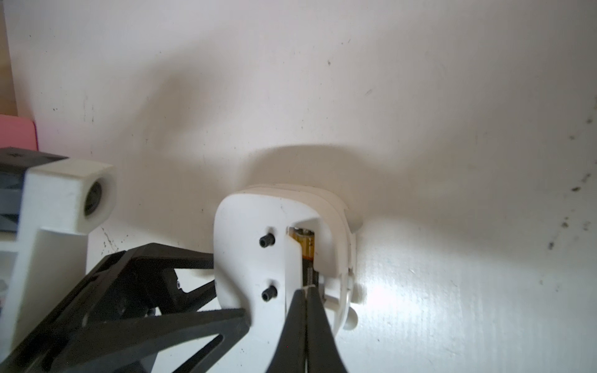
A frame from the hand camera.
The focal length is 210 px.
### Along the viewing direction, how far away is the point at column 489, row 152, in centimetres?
10.5 cm from the camera.

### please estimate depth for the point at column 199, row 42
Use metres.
Maybe 0.177 m.

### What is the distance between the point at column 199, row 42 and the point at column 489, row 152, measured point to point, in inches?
8.6 in or so.

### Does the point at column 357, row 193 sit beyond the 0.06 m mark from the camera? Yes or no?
Yes

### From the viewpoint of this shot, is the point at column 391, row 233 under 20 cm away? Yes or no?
Yes

